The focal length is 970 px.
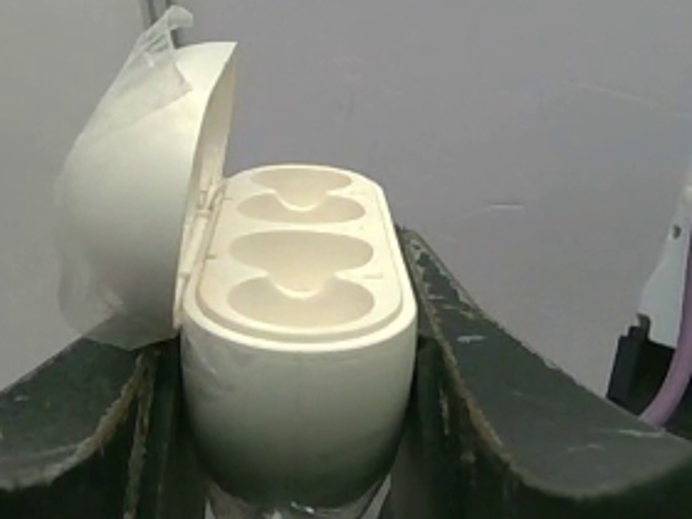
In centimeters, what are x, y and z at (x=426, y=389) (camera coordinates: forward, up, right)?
(9.2, -1.2, 0.7)

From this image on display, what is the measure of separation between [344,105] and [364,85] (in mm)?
32

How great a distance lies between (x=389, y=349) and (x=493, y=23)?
2.656ft

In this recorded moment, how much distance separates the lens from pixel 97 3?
98.1 centimetres

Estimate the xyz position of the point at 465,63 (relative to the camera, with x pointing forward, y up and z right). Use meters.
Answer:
(0.890, 0.183, 0.111)

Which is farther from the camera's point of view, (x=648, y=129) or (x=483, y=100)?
(x=483, y=100)

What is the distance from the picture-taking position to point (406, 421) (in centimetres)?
8.4

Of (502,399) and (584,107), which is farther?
(584,107)

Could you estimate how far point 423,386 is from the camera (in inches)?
3.66

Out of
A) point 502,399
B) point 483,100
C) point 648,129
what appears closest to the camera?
point 502,399

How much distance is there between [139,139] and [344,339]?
2.9 centimetres

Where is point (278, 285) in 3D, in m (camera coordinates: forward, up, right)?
(0.107, -0.003, -0.007)

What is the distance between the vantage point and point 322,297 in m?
0.105

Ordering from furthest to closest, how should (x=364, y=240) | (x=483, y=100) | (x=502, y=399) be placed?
1. (x=483, y=100)
2. (x=364, y=240)
3. (x=502, y=399)

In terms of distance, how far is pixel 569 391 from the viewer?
8.7 cm

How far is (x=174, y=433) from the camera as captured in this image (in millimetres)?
80

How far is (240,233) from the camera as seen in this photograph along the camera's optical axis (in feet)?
0.384

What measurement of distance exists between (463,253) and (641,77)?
0.243 meters

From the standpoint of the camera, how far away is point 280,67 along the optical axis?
0.997 meters

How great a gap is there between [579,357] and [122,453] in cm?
91.5

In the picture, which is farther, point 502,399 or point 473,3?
point 473,3

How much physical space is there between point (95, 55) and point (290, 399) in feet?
3.123

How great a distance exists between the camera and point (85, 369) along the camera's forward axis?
0.311 feet
